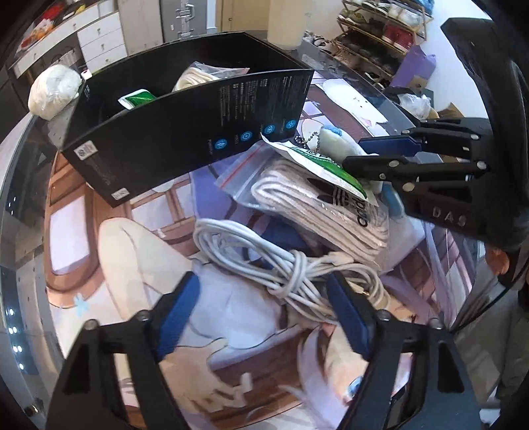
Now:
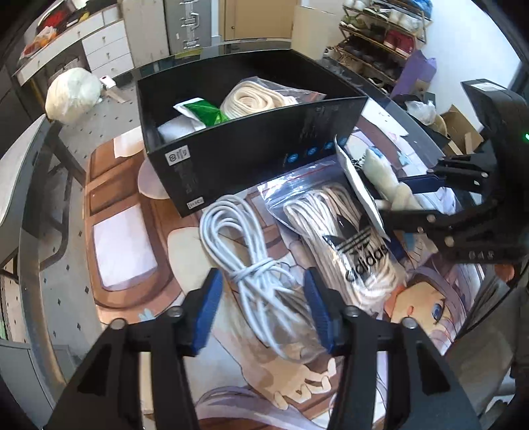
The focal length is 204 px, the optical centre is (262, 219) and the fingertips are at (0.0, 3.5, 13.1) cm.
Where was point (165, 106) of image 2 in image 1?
[114, 100]
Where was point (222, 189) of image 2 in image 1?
[150, 180]
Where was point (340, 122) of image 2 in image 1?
[276, 101]
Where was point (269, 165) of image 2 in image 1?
[195, 154]
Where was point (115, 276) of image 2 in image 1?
[61, 262]
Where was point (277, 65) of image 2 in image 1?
[223, 47]
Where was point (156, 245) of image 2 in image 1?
[91, 234]
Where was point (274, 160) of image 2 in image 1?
[200, 148]
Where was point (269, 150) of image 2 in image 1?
[187, 136]
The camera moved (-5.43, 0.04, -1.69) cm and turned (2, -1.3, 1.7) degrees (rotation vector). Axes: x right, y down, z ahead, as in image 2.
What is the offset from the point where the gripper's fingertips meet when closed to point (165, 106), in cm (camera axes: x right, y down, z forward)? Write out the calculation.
In image 1: (114, 100)
Lens distortion: too large to triangulate
Estimated depth ≈ 16.3 cm
Right of the camera ≈ -9.7 cm
Down from the camera ≈ -11.3 cm
From the fingertips = (right, down, depth) − fingertips = (-9.7, -11.3, 16.3) − (0.0, 3.5, 13.1) = (-9.7, -14.8, 3.2) cm
If I closed now, would that point be between the fingertips? no
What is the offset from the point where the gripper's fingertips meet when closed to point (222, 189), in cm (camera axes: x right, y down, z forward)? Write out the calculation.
In image 1: (150, 180)
Lens distortion: too large to triangulate
Estimated depth ≈ 14.9 cm
Right of the camera = (x − centre x) × depth / focal length = (222 − 262) × 14.9 / 204 = -2.9 cm
Down from the camera = (y − centre y) × depth / focal length = (189 − 219) × 14.9 / 204 = -2.2 cm
From the fingertips = (right, down, depth) − fingertips = (-2.9, -2.2, 14.9) − (0.0, 3.5, 13.1) = (-2.9, -5.7, 1.8) cm
If I closed now, would that point be between the fingertips? no
